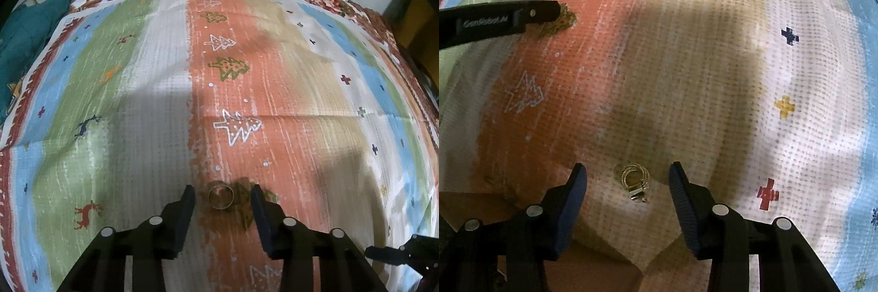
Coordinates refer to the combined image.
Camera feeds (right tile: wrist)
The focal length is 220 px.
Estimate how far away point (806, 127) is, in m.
0.11
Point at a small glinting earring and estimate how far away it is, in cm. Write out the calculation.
Position in the image: (636, 183)
Opposite edges: (621, 181), (648, 184)
Apparent size = √((648 - 621)² + (184 - 181)²) = 27 px
Actual size ≈ 1.7 cm
Distance = focal length · actual size / apparent size = 220 · 1.7 / 27 = 13.9 cm
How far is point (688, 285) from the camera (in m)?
0.10
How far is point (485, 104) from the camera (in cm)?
16.7
